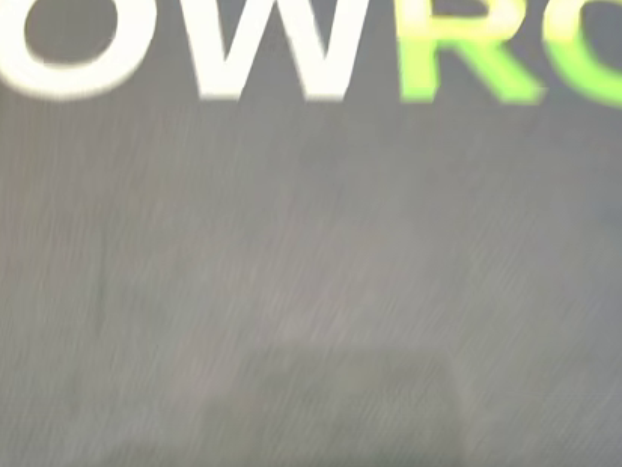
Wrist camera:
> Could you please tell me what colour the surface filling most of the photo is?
Grey
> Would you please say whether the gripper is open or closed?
Can't tell; no gripper visible
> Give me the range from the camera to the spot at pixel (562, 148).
~150 millimeters
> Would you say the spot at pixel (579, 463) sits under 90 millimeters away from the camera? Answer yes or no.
no
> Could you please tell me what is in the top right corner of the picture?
It is large green and yellow lettering, partly cut off by the edge of the photo.
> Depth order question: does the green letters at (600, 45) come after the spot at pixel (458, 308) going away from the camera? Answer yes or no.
yes
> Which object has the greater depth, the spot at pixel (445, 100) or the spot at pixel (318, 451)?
the spot at pixel (445, 100)
